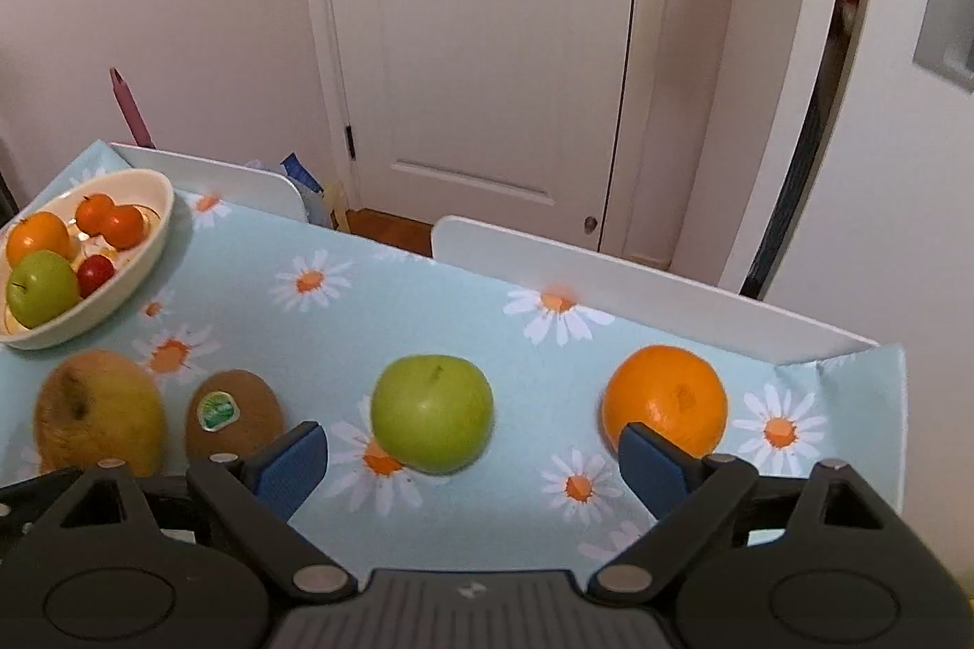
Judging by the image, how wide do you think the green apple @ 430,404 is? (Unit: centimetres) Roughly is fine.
Just about 5 centimetres.
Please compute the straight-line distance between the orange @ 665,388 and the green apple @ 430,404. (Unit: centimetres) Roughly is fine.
approx 10 centimetres
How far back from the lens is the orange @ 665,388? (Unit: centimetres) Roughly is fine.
Around 21 centimetres.
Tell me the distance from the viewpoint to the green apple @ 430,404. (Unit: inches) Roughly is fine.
It's 8 inches away.
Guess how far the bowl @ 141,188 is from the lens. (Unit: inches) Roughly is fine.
Somewhere near 15 inches.
